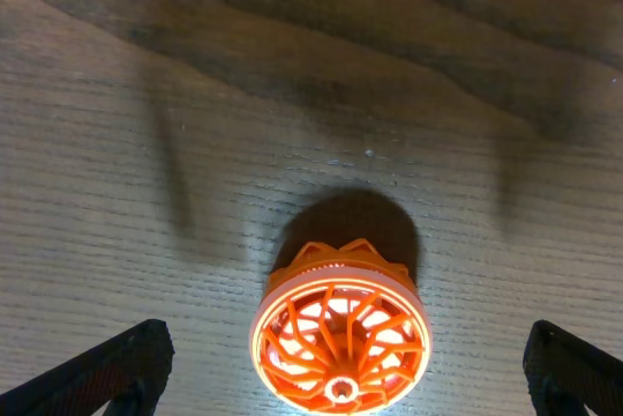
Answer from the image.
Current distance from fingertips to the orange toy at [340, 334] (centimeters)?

0.9

